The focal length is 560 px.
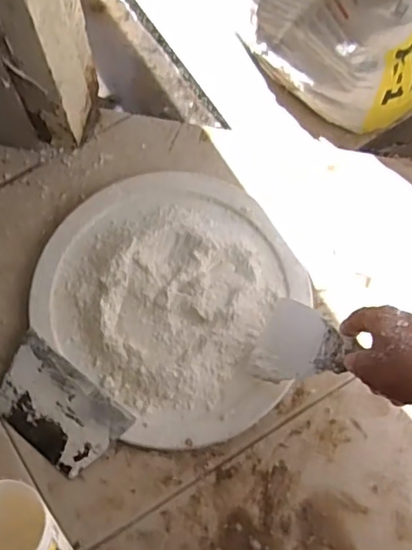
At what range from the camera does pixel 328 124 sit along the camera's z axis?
73.5 centimetres

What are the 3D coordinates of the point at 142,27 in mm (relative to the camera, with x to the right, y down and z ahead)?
(-93, -358, 830)

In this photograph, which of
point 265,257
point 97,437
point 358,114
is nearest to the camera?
point 97,437

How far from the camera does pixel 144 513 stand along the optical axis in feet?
1.828

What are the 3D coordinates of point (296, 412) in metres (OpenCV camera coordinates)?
(0.098, 0.149, 0.596)

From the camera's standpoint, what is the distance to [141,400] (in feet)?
1.891

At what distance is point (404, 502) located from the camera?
1.888ft

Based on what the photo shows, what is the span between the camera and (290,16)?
667 mm

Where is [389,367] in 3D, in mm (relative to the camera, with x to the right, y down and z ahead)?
(136, 69, 414)

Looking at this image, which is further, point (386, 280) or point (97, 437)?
point (386, 280)

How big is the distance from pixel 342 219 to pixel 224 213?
138mm

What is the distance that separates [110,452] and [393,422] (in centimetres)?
30.5

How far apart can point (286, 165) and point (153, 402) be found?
1.068 ft

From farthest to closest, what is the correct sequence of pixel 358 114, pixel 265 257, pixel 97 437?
pixel 358 114 → pixel 265 257 → pixel 97 437

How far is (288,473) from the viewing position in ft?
1.895

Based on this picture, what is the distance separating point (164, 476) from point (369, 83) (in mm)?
486

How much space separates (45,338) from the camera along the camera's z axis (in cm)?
59.1

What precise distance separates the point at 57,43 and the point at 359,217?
1.232 feet

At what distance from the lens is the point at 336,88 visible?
67.6 centimetres

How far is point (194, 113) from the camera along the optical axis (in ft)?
2.571

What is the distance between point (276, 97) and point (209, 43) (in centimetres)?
12.3

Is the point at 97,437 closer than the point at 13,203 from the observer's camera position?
Yes
